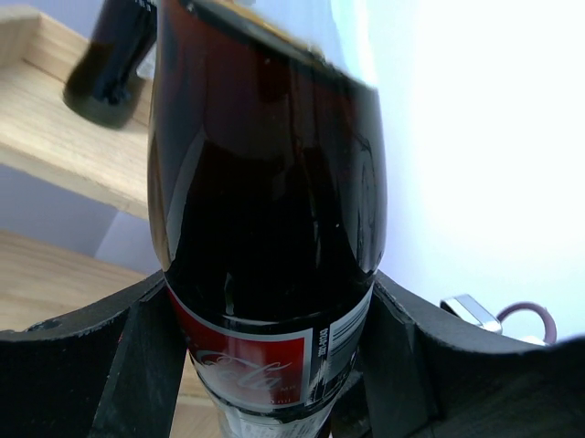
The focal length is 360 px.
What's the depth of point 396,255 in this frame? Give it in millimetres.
That's 613 millimeters.

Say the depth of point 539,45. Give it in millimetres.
Somewhere near 526 millimeters.

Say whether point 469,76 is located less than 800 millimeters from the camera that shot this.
yes

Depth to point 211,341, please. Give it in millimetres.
Somewhere near 87 millimeters.

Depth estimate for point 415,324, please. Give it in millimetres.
That's 80 millimeters.

